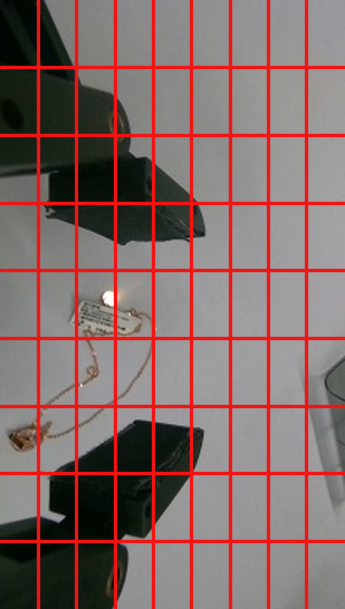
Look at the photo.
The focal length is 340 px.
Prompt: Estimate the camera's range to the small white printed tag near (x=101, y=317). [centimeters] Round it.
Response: 15

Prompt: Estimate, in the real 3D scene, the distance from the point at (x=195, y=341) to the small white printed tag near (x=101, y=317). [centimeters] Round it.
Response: 6

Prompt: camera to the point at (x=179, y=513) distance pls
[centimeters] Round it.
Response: 22

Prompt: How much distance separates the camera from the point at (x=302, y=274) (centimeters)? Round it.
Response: 21

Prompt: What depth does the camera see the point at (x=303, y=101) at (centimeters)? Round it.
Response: 18

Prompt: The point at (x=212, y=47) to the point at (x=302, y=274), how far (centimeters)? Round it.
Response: 13

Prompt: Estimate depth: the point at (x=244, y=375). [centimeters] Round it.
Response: 21

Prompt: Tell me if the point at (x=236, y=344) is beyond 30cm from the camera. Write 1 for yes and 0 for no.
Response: 0

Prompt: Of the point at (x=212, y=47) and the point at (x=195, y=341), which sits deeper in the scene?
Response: point at (x=195, y=341)

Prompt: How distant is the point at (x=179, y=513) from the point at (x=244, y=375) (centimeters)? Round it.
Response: 11

